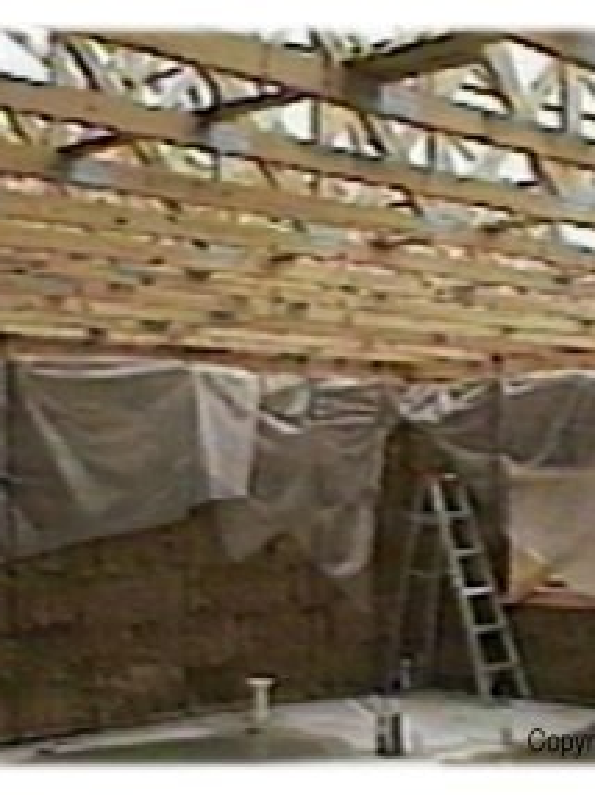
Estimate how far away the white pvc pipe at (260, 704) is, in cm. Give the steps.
Opposite edges: (257, 675), (262, 729)
Real size ≈ 28.1 cm
Size in the image = √((262 − 257)² + (729 − 675)²) = 54 px
Focal length ≈ 1590 px
Depth = focal length × real size ÷ size in the image = 1590 × 28.1 ÷ 54 = 827.4 cm
